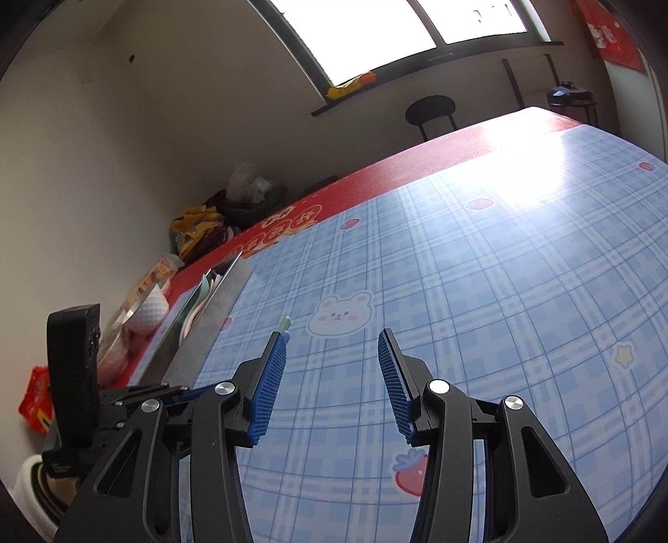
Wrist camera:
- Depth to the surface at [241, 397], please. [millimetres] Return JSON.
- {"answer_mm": 75}
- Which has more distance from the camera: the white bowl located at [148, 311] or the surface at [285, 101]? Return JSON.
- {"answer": "surface at [285, 101]"}
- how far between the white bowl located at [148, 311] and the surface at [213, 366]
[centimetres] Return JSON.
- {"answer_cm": 36.5}
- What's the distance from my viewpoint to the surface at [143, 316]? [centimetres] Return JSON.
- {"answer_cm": 48.5}
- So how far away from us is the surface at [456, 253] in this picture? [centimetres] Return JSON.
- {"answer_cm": 20.2}
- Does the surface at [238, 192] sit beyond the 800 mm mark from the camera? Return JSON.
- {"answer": true}
